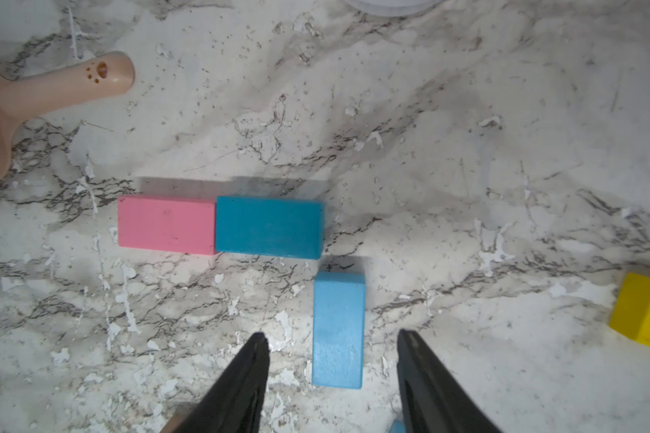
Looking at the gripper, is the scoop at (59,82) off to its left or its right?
left

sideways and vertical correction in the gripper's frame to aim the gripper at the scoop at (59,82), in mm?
left: 163 millimetres and up: 80 millimetres

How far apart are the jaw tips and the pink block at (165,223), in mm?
114 millimetres

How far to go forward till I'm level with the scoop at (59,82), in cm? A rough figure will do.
10 centimetres

